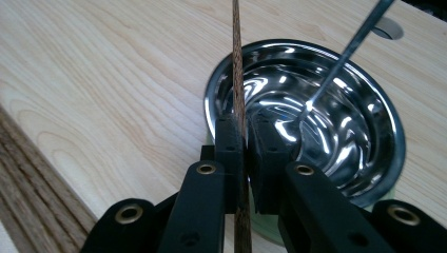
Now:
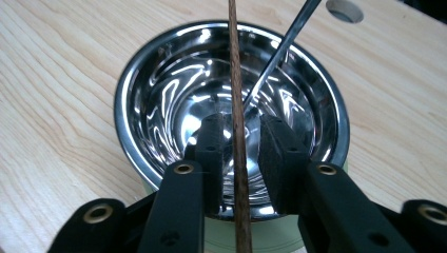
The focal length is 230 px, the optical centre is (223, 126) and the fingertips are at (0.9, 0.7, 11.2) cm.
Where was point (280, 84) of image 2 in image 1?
[336, 98]
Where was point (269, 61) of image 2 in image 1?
[326, 77]
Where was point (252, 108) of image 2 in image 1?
[307, 117]
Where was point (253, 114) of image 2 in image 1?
[309, 122]
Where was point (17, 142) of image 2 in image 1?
[107, 139]
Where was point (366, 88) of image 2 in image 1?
[408, 102]
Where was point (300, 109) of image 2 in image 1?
[355, 120]
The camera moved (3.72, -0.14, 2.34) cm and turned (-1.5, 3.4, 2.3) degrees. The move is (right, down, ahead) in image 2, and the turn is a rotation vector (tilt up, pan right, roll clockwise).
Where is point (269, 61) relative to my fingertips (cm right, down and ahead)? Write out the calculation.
In image 1: (326, 77)
Lens distortion: small
With the camera's turn undone = (326, 77) rotated by (1.5, -3.4, -2.3) degrees = (308, 68)
Shift in x = 308 - 269 = 39 px
Pixels from centre = 308 - 223 = 85 px
Depth = (focal length * move right - pixels from centre * move ahead) / shift = (230 * 3.72 - 85 * 2.34) / 39 = (855.6 - 198.9) / 39 = 656.7 / 39 = 16.8 cm
Right of the camera = (x - centre x) * depth / focal length = (269 - 223) * 16.8 / 230 = 3.4 cm
Down from the camera = (y - centre y) * depth / focal length = (61 - 126) * 16.8 / 230 = -4.7 cm
From the fingertips = (right, down, depth) - fingertips = (3.4, -4.7, 16.8) - (0.9, 0.7, 11.2) = (2.5, -5.4, 5.6) cm
Between the fingers? no
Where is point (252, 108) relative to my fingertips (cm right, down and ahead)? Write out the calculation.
In image 1: (307, 117)
Lens distortion: small
With the camera's turn undone = (307, 117) rotated by (1.5, -3.4, -2.3) degrees = (291, 108)
Shift in x = 291 - 252 = 39 px
Pixels from centre = 291 - 223 = 68 px
Depth = (focal length * move right - pixels from centre * move ahead) / shift = (230 * 3.72 - 68 * 2.34) / 39 = (855.6 - 159.12) / 39 = 696.48 / 39 = 17.9 cm
Right of the camera = (x - centre x) * depth / focal length = (252 - 223) * 17.9 / 230 = 2.3 cm
Down from the camera = (y - centre y) * depth / focal length = (108 - 126) * 17.9 / 230 = -1.4 cm
From the fingertips = (right, down, depth) - fingertips = (2.3, -1.4, 17.9) - (0.9, 0.7, 11.2) = (1.4, -2.1, 6.7) cm
Between the fingers? no
